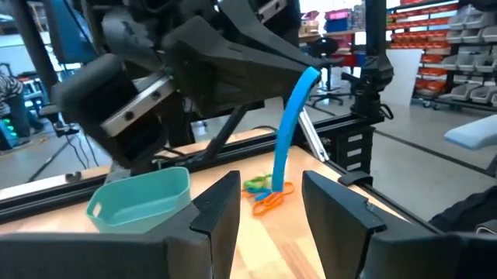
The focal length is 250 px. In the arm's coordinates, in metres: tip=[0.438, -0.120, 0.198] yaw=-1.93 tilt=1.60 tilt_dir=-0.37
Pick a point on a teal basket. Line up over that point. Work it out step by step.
Teal basket: at (138, 201)
Where the gripper would land: below the picture
Gap right in the picture ≈ -0.238 m
Gap up in the picture ≈ 0.296 m
Picture right, in the arm's axes = (cos(yaw), sin(yaw)) = (cos(-1.93), sin(-1.93)) = (-0.352, -0.936)
Picture up, in the arm's axes = (-sin(yaw), cos(yaw)) = (0.936, -0.352)
Move = gap right * picture right + gap up * picture up = -0.238 * (-0.352, -0.936) + 0.296 * (0.936, -0.352) = (0.361, 0.119) m
Target = tip + move = (0.438, -0.120) + (0.361, 0.119) = (0.799, -0.001) m
Length of the move = sqrt(0.361^2 + 0.119^2) = 0.380 m
Lined up to begin with (within 0.02 m)? 0.380 >= 0.02, so no
